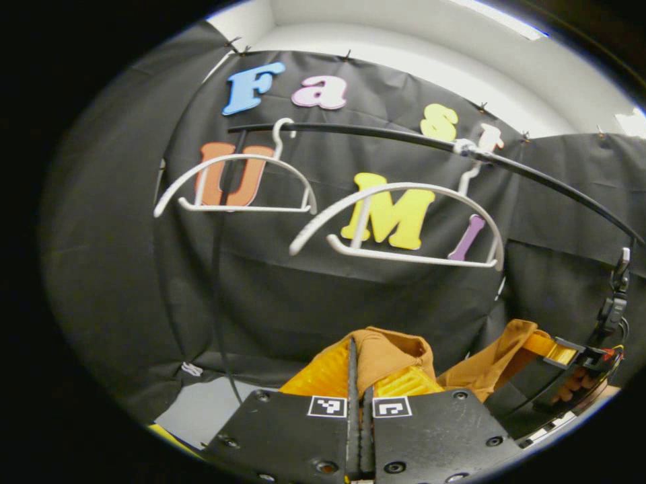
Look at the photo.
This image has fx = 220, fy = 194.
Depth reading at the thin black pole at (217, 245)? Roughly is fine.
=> 38 cm
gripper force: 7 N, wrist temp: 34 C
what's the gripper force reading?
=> 7 N
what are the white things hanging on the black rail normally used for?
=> hanging up clothes
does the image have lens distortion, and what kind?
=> yes, strong fisheye distortion
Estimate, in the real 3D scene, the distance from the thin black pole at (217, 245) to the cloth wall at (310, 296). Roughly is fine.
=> 47 cm
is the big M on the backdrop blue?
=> no, it's yellow
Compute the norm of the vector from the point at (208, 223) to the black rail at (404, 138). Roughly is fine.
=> 72 cm
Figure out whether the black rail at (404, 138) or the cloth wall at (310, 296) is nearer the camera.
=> The black rail
